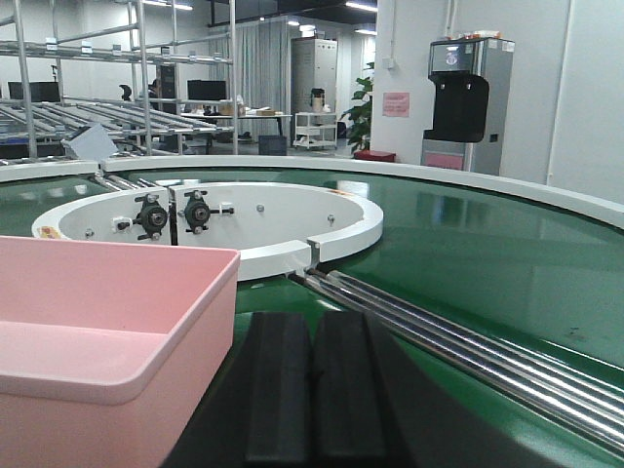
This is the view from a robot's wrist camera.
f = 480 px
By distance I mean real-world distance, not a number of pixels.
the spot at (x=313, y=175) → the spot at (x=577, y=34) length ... 90.5 inches.
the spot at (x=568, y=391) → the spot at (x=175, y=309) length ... 15.4 inches.
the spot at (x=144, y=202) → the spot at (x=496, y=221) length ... 30.1 inches.
